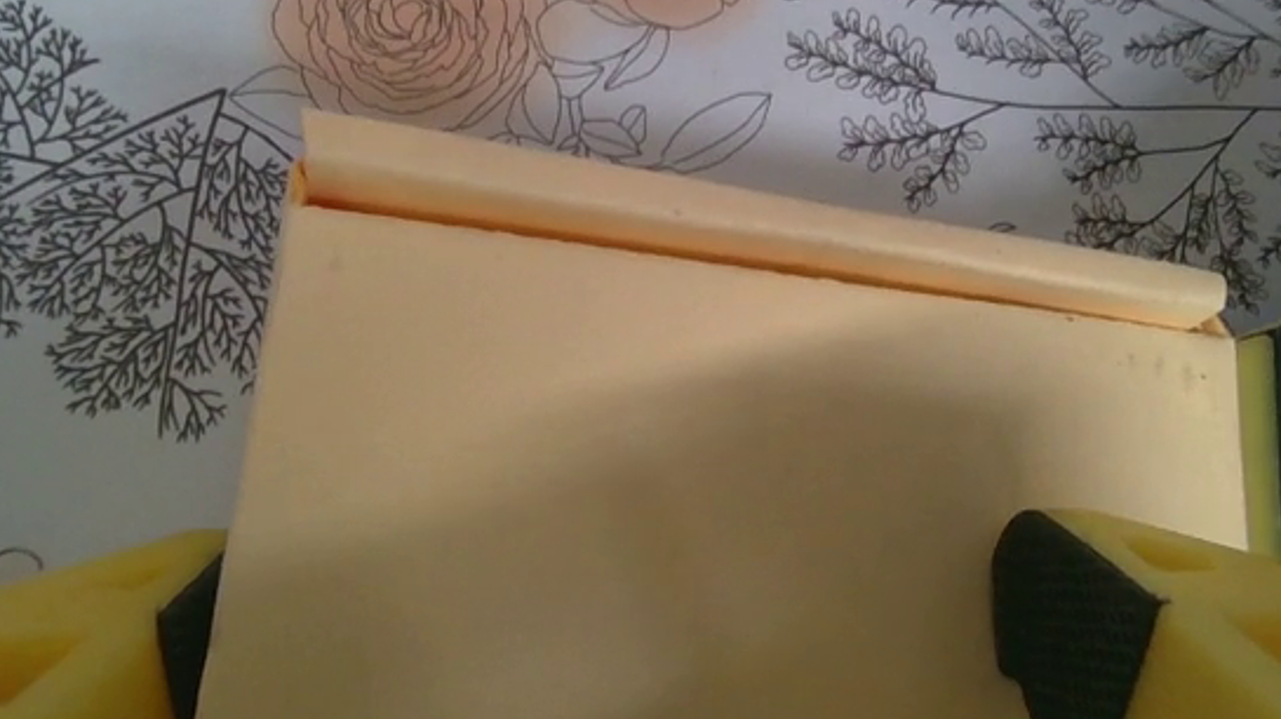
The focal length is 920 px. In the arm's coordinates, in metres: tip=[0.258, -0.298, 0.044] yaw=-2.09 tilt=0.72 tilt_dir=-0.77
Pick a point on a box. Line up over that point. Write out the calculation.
Box: pixel (713, 440)
Where the gripper would land: (643, 564)
Gap right in the picture ≈ 0.003 m
Gap up in the picture ≈ 0.012 m
Picture right, in the arm's axes = (cos(yaw), sin(yaw)) = (cos(-2.09), sin(-2.09)) = (-0.496, -0.868)
Picture up, in the arm's axes = (-sin(yaw), cos(yaw)) = (0.868, -0.496)
Move = gap right × picture right + gap up × picture up = 0.003 × (-0.496, -0.868) + 0.012 × (0.868, -0.496) = (0.009, -0.009) m
Target = tip + move = (0.258, -0.298) + (0.009, -0.009) = (0.267, -0.307) m
Distance to move = √(0.009² + (-0.009)²) = 0.013 m
Lined up to begin with (within 0.02 m)? 0.013 < 0.02, so yes
